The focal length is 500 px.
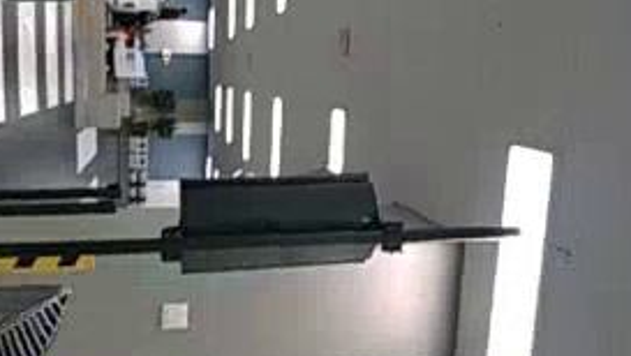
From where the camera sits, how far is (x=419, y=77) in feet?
10.469

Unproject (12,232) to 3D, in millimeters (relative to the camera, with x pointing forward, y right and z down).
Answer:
(2218, -1428, 261)

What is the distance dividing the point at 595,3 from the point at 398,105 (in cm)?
158.6

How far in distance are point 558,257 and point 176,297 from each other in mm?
1653

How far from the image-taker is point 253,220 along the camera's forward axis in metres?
1.711

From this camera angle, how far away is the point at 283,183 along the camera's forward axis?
178.1 centimetres

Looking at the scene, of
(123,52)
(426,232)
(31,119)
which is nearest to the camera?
(426,232)

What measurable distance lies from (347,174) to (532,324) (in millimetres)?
1107

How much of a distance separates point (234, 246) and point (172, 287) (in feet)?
2.833

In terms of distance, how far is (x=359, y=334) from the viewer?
265.6cm

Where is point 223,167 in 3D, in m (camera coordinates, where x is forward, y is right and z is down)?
(10.891, -2.057, -0.236)

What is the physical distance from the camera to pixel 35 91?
3.922 m

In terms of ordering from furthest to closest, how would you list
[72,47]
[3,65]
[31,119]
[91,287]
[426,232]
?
[72,47] → [31,119] → [3,65] → [91,287] → [426,232]

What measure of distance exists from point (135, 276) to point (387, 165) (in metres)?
1.992

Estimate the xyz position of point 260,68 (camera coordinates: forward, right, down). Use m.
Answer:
(7.733, -0.884, -1.732)

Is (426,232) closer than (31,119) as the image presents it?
Yes

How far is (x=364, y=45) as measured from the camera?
156.58 inches

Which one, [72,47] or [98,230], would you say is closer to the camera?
[98,230]

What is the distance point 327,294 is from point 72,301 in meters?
1.212

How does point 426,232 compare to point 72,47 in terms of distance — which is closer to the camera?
point 426,232

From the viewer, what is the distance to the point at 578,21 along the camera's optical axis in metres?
2.036

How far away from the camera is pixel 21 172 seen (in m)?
3.553

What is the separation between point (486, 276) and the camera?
260.1 centimetres
